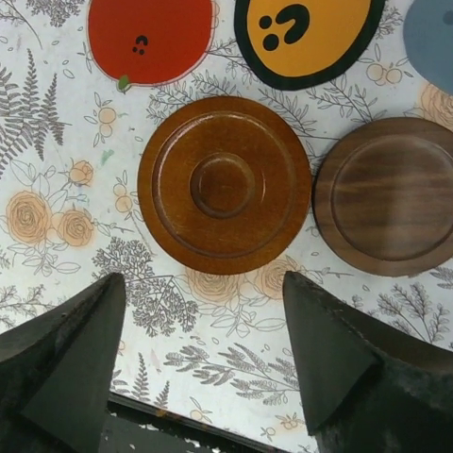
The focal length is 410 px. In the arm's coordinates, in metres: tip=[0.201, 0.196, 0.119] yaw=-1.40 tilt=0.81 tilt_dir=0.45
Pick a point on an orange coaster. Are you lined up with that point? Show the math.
Orange coaster: pixel (308, 34)
Where the gripper would land if it went straight down: (254, 243)
Offset right in the image ≈ 0.029 m
Offset up in the image ≈ 0.122 m
Image right, in the arm's axes = (cos(yaw), sin(yaw)) = (cos(-1.40), sin(-1.40)) = (0.170, -0.985)
Image up, in the arm's axes = (-sin(yaw), cos(yaw)) = (0.985, 0.170)
Move = offset right × image right + offset up × image up = 0.029 × (0.170, -0.985) + 0.122 × (0.985, 0.170) = (0.125, -0.008) m
New position = tip + move = (0.201, 0.196) + (0.125, -0.008) = (0.326, 0.188) m
Length of the move = √(0.125² + (-0.008)²) = 0.125 m
Lined up (within 0.02 m)? 0.125 ≥ 0.02, so no
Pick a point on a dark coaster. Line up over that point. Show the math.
Dark coaster: pixel (398, 195)
Where the gripper would land if it went straight down: (254, 243)
Offset right in the image ≈ 0.081 m
Offset up in the image ≈ 0.030 m
Image right, in the arm's axes = (cos(yaw), sin(yaw)) = (cos(-1.40), sin(-1.40)) = (0.170, -0.985)
Image up, in the arm's axes = (-sin(yaw), cos(yaw)) = (0.985, 0.170)
Move = offset right × image right + offset up × image up = 0.081 × (0.170, -0.985) + 0.030 × (0.985, 0.170) = (0.043, -0.075) m
New position = tip + move = (0.201, 0.196) + (0.043, -0.075) = (0.244, 0.121) m
Length of the move = √(0.043² + (-0.075)²) = 0.086 m
Lined up before the move (within 0.02 m)? 0.086 ≥ 0.02, so no
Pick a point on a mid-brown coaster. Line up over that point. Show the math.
Mid-brown coaster: pixel (224, 183)
Where the gripper would land if it went straight down: (254, 243)
Offset right in the image ≈ -0.020 m
Offset up in the image ≈ 0.037 m
Image right, in the arm's axes = (cos(yaw), sin(yaw)) = (cos(-1.40), sin(-1.40)) = (0.170, -0.985)
Image up, in the arm's axes = (-sin(yaw), cos(yaw)) = (0.985, 0.170)
Move = offset right × image right + offset up × image up = -0.020 × (0.170, -0.985) + 0.037 × (0.985, 0.170) = (0.033, 0.026) m
New position = tip + move = (0.201, 0.196) + (0.033, 0.026) = (0.234, 0.222) m
Length of the move = √(0.033² + 0.026²) = 0.042 m
Lined up before the move (within 0.02 m)? 0.042 ≥ 0.02, so no
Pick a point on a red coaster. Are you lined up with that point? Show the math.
Red coaster: pixel (150, 38)
Where the gripper would land if it went straight down: (254, 243)
Offset right in the image ≈ -0.068 m
Offset up in the image ≈ 0.129 m
Image right, in the arm's axes = (cos(yaw), sin(yaw)) = (cos(-1.40), sin(-1.40)) = (0.170, -0.985)
Image up, in the arm's axes = (-sin(yaw), cos(yaw)) = (0.985, 0.170)
Move = offset right × image right + offset up × image up = -0.068 × (0.170, -0.985) + 0.129 × (0.985, 0.170) = (0.116, 0.089) m
New position = tip + move = (0.201, 0.196) + (0.116, 0.089) = (0.317, 0.285) m
Length of the move = √(0.116² + 0.089²) = 0.146 m
Lined up (within 0.02 m)? 0.146 ≥ 0.02, so no
